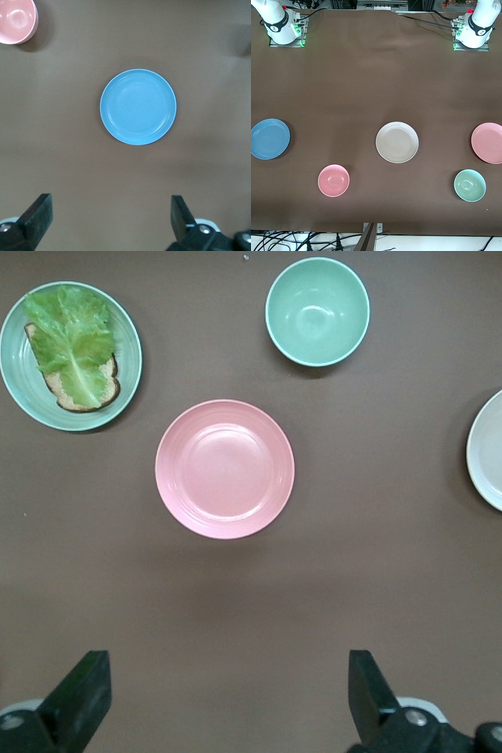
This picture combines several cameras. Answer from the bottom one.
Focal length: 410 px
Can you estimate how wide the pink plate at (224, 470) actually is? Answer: About 7.8 in
